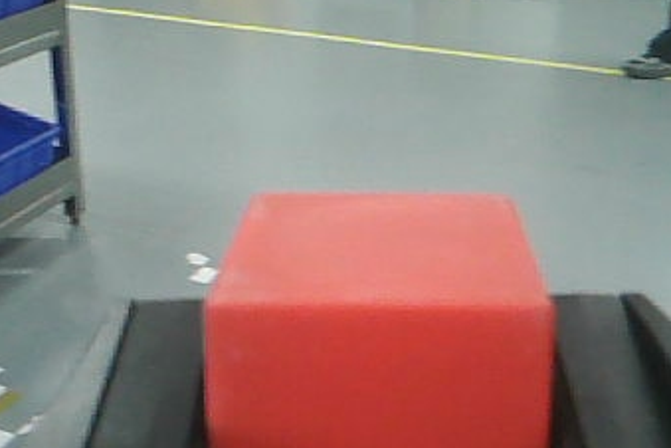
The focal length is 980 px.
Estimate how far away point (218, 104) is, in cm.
323.7
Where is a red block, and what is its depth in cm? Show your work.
Position in the image: (383, 334)
Edges: (206, 398), (549, 398)
Size in pixels = 549 - 206 = 343 px
Actual size ~ 3.2 cm
Distance = focal length * actual size / size in pixels = 980 * 3.2 / 343 = 9.1 cm
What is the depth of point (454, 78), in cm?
353.5
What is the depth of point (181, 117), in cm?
311.5
